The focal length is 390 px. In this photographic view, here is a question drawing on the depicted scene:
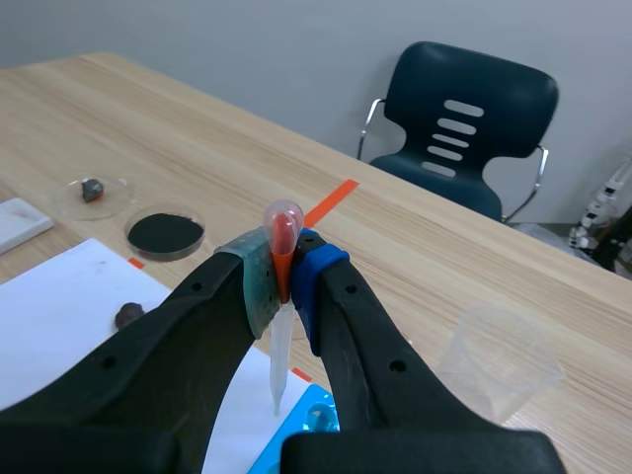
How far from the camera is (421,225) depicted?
55.1cm

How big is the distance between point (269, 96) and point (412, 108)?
0.447m

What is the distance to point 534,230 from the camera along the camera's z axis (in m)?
1.713

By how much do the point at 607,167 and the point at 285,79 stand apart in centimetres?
132.1

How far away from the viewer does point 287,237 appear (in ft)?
0.349

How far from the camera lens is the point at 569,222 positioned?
69.17 inches

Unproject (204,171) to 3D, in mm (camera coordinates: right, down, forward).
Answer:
(-171, -93, 563)

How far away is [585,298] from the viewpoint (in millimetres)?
490

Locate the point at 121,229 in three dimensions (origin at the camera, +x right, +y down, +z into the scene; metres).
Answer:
(-0.235, -0.006, 0.451)

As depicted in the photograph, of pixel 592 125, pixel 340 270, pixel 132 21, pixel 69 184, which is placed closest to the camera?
pixel 340 270

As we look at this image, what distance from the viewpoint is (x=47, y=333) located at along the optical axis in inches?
13.45

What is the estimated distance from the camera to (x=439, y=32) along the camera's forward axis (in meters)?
1.112

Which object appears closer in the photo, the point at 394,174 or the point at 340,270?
the point at 340,270

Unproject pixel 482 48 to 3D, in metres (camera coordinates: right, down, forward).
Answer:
(0.483, -0.561, 1.152)

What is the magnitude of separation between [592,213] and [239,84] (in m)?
1.504

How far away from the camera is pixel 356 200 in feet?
1.870

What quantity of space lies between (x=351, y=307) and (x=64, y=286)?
0.399m

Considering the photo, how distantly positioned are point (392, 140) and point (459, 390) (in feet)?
3.692

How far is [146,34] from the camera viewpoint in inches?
42.55

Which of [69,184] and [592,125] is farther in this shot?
[592,125]

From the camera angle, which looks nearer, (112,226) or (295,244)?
(295,244)

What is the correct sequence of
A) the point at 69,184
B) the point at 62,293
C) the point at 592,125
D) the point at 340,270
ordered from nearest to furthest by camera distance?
the point at 340,270 → the point at 62,293 → the point at 69,184 → the point at 592,125

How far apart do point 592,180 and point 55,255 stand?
1839 millimetres
